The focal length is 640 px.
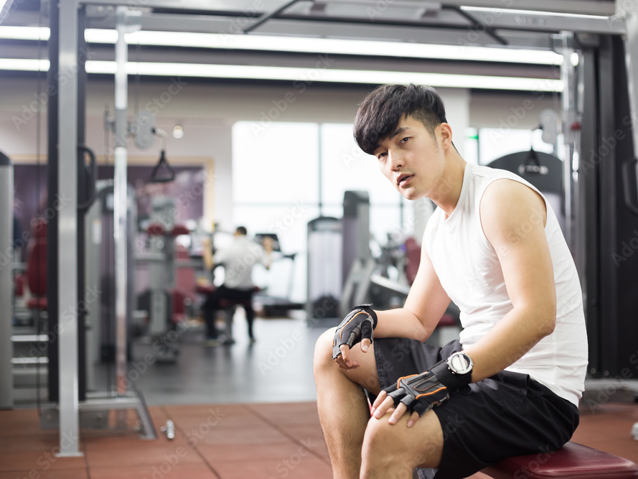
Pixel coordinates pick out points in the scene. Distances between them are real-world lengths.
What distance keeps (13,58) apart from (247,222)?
520 centimetres

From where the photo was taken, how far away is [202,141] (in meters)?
10.9

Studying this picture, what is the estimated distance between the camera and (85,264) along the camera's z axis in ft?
10.5

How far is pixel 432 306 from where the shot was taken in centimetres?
158

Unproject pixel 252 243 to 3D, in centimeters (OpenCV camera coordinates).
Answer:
(-77, 4, 739)

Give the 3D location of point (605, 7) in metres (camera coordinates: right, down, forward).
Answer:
(2.22, -1.79, 4.88)

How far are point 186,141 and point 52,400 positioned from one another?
26.5 feet

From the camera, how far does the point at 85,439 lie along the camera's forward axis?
2.98 m

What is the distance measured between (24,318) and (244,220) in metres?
4.26

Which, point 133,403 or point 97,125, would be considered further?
point 97,125

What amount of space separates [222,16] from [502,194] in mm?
3286

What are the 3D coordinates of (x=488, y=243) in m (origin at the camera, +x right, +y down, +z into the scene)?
(0.35, 0.01, 1.29)

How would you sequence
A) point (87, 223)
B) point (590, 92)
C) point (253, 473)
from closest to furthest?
point (253, 473) → point (590, 92) → point (87, 223)

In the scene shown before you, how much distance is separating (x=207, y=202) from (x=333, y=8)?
7.73 metres

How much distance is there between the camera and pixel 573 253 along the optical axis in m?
3.67

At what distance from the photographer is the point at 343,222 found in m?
8.12

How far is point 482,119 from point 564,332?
8.03 m

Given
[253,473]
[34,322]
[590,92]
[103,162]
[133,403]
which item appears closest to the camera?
[253,473]

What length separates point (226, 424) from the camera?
10.6 ft

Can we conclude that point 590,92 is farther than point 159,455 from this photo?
Yes

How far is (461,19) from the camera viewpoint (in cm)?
346

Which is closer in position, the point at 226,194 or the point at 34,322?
the point at 34,322

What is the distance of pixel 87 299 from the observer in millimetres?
3292
